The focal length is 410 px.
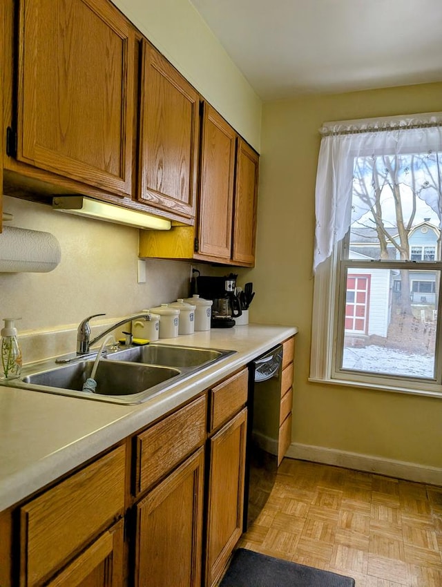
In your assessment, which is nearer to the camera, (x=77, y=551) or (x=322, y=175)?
(x=77, y=551)

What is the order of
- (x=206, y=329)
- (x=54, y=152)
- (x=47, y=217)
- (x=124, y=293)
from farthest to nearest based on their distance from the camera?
(x=206, y=329) > (x=124, y=293) > (x=47, y=217) > (x=54, y=152)

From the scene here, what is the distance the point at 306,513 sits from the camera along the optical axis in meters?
2.16

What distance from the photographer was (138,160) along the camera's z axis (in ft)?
4.88

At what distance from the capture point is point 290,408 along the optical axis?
2785 mm

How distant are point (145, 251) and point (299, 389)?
1.49m

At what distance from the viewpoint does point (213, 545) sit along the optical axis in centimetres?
151

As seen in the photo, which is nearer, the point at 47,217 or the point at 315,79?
the point at 47,217

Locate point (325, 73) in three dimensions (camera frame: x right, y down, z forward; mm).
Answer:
(628, -1319, 2447)

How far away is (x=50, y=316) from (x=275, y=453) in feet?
4.87

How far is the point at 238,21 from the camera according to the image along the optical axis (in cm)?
197

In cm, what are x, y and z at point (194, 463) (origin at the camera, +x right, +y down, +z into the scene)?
(-9, 55, 132)

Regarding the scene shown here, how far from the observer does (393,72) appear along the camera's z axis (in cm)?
239

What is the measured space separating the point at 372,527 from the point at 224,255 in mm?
1624

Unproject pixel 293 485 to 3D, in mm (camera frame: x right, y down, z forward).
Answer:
(441, 1159, 2467)

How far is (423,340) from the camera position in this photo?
2576mm

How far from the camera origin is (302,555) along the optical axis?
1.83 meters

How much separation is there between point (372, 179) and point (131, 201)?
1722mm

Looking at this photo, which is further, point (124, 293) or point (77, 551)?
point (124, 293)

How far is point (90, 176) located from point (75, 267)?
20.3 inches

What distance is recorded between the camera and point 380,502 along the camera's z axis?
2301mm

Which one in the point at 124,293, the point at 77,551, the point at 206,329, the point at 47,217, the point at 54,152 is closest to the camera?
the point at 77,551

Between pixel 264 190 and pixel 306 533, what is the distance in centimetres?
211
